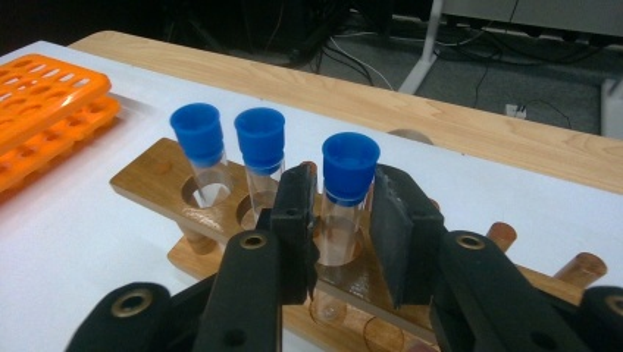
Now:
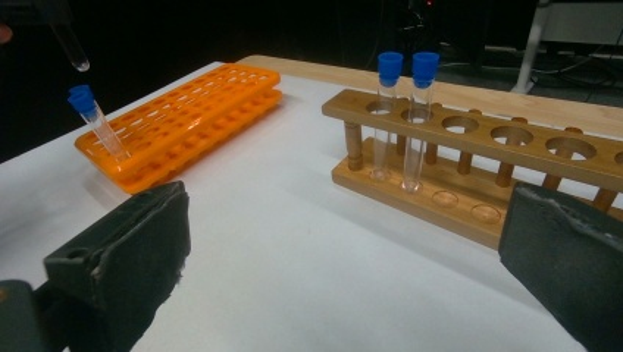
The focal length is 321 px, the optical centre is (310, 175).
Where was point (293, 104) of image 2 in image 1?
[139, 118]
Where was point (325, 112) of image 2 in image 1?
[118, 190]
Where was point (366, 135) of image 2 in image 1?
hidden
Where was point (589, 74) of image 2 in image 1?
[482, 47]
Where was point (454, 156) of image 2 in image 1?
hidden
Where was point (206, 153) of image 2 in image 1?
out of view
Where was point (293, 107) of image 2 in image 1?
[138, 123]
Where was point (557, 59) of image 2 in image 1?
[456, 31]
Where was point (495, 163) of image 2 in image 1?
hidden
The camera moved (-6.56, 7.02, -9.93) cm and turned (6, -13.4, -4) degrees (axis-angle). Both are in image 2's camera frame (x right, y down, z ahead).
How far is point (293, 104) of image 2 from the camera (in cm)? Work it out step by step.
Match in image 1: (139, 118)
Lens distortion: small
Without the rotation = (139, 118) rotated by (-6, 13.4, 4) degrees = (230, 148)
Disparity in x = 230 - 293 = -63 px
Pixels from centre = 230 - 310 = -80 px
Depth = (focal length × move right - pixels from centre × move ahead) / disparity = (321 × (-6.56) - (-80) × (-9.93)) / (-63) = (-2105.76 - 794.4) / (-63) = -2900.16 / (-63) = 46.0 cm
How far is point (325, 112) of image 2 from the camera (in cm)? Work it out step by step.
Match in image 1: (118, 190)
Lens distortion: small
Without the rotation = (118, 190) rotated by (-6, 13.4, 4) degrees = (206, 211)
Disparity in x = 206 - 325 = -119 px
Pixels from centre = 206 - 310 = -104 px
Depth = (focal length × move right - pixels from centre × move ahead) / disparity = (321 × (-6.56) - (-104) × (-9.93)) / (-119) = (-2105.76 - 1032.72) / (-119) = -3138.48 / (-119) = 26.4 cm
